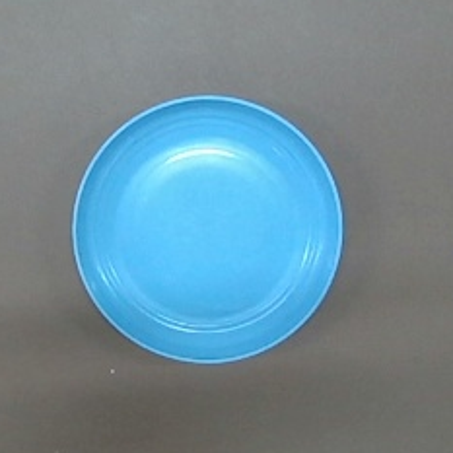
breadth of the blue plate located at x=209, y=203:
7.7 inches.
